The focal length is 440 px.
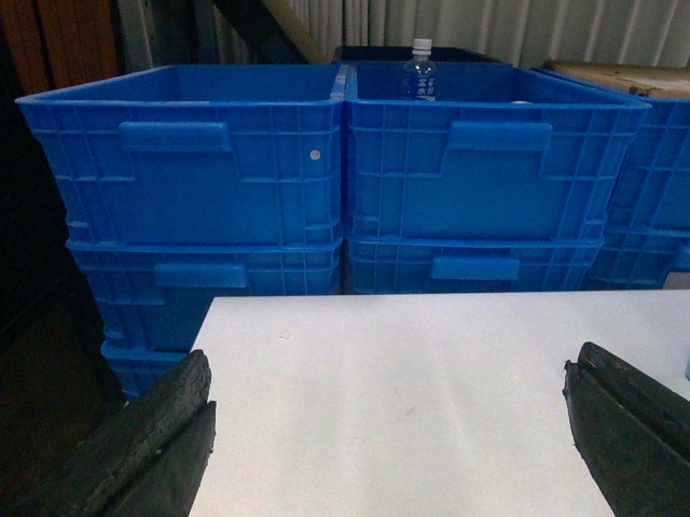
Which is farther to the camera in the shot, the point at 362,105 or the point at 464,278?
the point at 464,278

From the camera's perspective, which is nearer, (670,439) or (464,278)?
(670,439)

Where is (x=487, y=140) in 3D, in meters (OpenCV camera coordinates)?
(0.137, -0.132, 0.441)

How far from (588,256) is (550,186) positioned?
4.39 inches

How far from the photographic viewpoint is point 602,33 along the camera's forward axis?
4.689ft

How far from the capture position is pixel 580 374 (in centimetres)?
9.8

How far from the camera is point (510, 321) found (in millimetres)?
470

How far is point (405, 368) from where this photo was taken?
16.08 inches

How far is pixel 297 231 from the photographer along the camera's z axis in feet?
1.57

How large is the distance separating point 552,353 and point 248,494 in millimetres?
307

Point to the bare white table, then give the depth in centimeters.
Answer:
(431, 366), 41.2 centimeters

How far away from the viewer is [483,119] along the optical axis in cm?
43.9

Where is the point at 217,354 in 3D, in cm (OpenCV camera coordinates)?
(-13.0, 8.2, 42.0)

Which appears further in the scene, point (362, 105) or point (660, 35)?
point (660, 35)

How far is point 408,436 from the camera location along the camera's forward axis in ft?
1.12

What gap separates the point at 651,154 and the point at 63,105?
626 millimetres

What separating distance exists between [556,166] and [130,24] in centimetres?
68.6

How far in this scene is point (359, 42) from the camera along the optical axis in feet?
5.81
